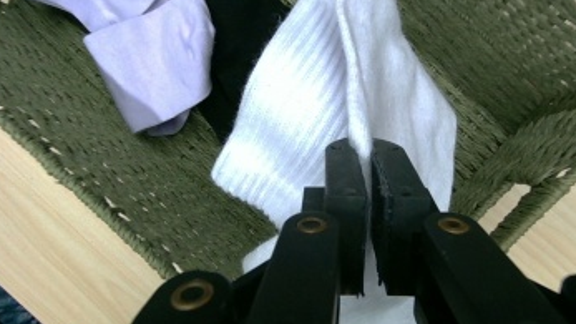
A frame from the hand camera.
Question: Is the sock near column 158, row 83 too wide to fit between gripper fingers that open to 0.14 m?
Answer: No

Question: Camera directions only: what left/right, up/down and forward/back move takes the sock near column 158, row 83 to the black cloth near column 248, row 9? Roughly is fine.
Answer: Right: 0.06 m / up: 0.06 m / forward: 0.01 m

